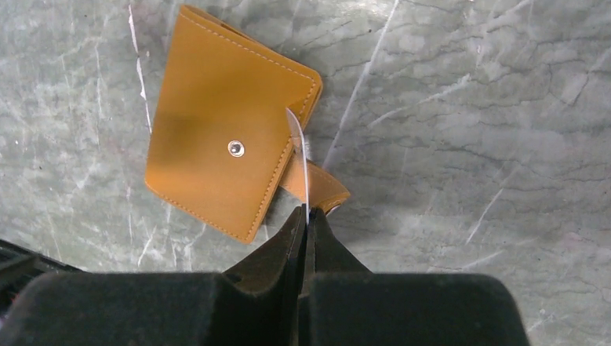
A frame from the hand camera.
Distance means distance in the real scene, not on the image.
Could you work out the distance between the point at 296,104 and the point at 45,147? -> About 22.8 cm.
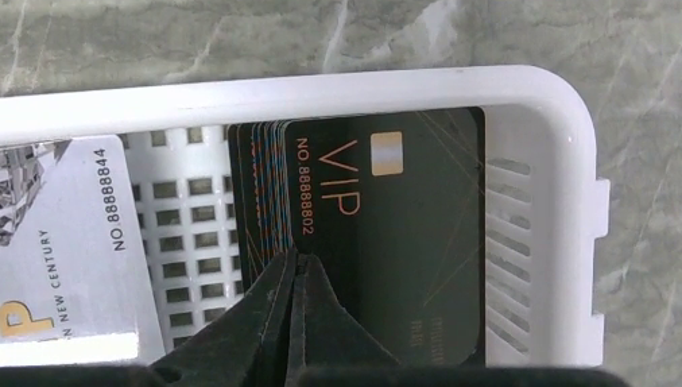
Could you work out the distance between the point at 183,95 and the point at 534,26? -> About 10.6 cm.
